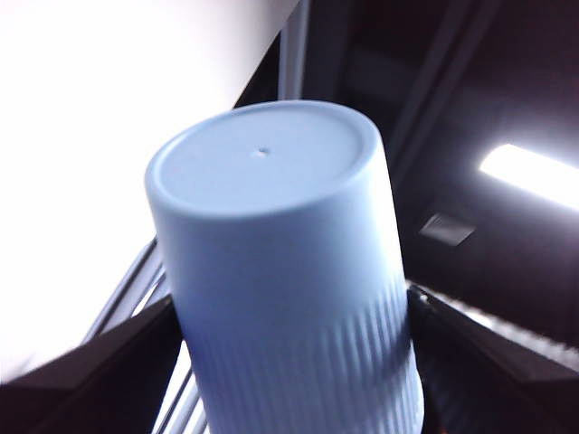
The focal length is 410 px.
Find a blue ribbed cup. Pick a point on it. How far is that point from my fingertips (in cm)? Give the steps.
Where the fingertips would meet: pixel (295, 300), depth: about 13.3 cm
Blue ribbed cup: pixel (270, 196), depth: about 8.5 cm
Ahead = object depth - fingertip depth = 8.5 - 13.3 = -4.8 cm
Right of the fingertips: about -0.5 cm
Down from the fingertips: about -3.1 cm
Distance = sqrt(ahead^2 + right^2 + down^2) = sqrt((-4.8)^2 + (-0.5)^2 + (-3.1)^2) = 5.7 cm
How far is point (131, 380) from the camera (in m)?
0.095
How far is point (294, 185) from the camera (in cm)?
8.7
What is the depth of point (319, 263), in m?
0.088
